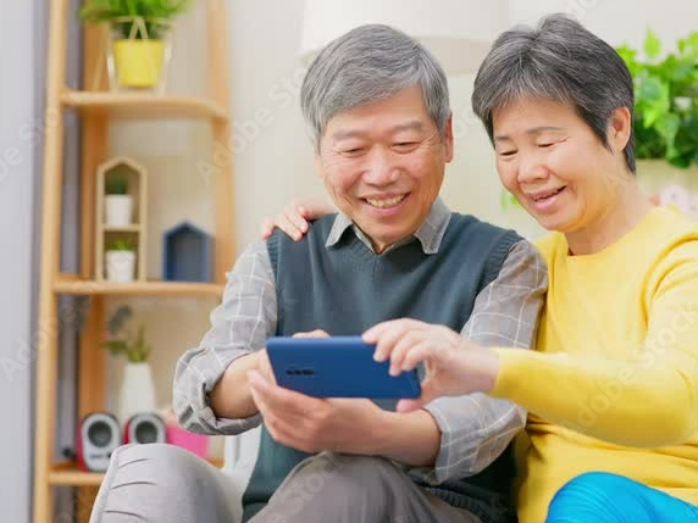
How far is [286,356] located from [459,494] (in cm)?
40

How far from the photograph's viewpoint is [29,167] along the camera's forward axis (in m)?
2.90

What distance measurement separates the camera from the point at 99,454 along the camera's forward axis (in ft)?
9.43

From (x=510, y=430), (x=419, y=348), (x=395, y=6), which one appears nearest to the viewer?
(x=419, y=348)

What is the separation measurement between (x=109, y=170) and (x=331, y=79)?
163 cm

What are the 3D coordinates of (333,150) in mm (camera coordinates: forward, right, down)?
(1561, -18, -133)

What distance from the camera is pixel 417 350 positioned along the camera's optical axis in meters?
1.16

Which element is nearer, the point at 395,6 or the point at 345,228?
the point at 345,228

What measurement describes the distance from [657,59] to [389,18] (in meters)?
0.74

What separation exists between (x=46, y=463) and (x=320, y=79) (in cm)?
155

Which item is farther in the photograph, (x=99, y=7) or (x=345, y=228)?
(x=99, y=7)

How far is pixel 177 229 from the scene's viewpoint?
3.03m

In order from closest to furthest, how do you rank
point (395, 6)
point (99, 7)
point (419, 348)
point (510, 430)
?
point (419, 348)
point (510, 430)
point (395, 6)
point (99, 7)

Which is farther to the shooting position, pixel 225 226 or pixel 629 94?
pixel 225 226

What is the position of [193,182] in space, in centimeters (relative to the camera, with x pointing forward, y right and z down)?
(317, -38, -19)

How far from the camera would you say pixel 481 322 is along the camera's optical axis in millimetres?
1517

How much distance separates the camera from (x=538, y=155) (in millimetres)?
1475

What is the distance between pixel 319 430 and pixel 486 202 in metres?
1.78

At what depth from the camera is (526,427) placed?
1.59 meters

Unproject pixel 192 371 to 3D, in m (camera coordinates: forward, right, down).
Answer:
(1.54, -0.19, 0.13)

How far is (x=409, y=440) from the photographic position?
138cm

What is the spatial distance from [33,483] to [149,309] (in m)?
0.51

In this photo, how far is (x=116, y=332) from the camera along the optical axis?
3.16 m
